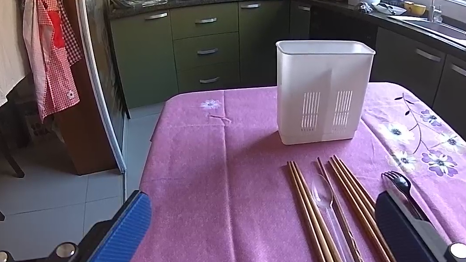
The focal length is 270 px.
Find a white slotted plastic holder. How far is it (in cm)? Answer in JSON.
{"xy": [323, 76], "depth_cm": 37.7}
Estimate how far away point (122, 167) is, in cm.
133.6
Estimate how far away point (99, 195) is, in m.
1.193
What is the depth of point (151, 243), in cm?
27.4
